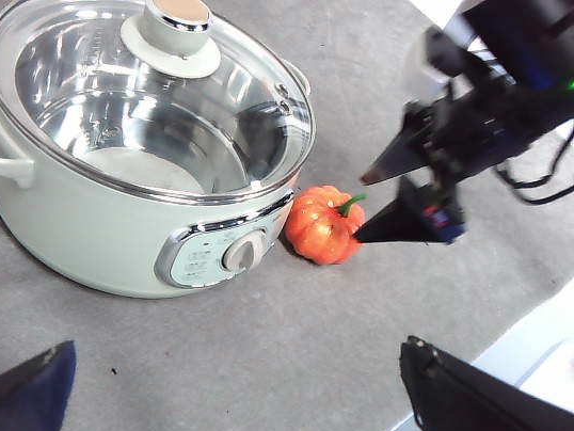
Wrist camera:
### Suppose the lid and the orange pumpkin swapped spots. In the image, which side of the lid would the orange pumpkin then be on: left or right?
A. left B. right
A

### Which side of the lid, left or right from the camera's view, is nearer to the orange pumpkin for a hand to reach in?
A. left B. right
B

